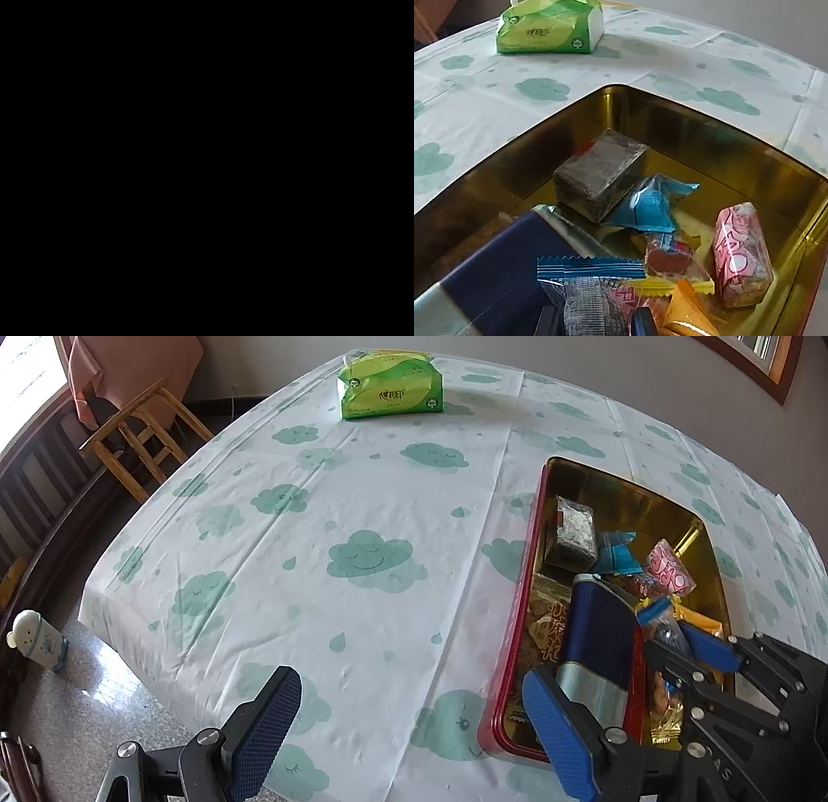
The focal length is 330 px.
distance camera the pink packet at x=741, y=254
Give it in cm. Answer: 15.2
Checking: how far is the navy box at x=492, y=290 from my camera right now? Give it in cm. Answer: 12.7
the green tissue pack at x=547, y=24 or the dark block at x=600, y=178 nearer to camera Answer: dark block
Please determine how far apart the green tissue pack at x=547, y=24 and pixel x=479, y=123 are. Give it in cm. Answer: 18.0
